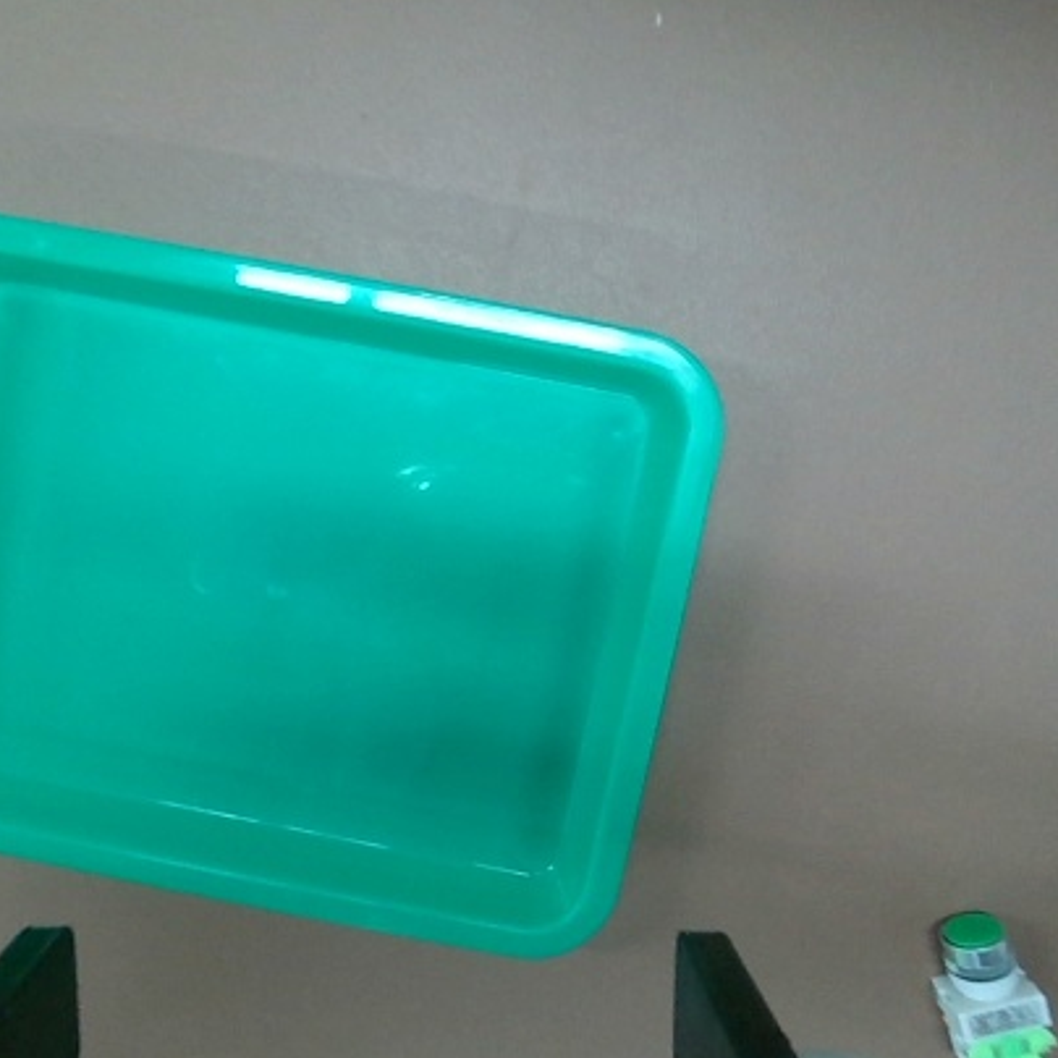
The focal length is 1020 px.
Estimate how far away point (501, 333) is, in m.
0.390
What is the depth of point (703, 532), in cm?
39.4
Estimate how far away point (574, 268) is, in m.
0.408
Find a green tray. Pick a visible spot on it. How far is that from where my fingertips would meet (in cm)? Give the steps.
Where the fingertips would meet: pixel (379, 953), depth ≈ 16.4 cm
Green tray: pixel (278, 611), depth ≈ 44.0 cm
Forward = object depth − fingertip depth = 44.0 − 16.4 = 27.6 cm
Right of the fingertips ≈ -6.1 cm
Down from the fingertips ≈ -4.4 cm
Distance = √(forward² + right² + down²) = √(27.6² + (-6.1)² + (-4.4)²) = 28.6 cm
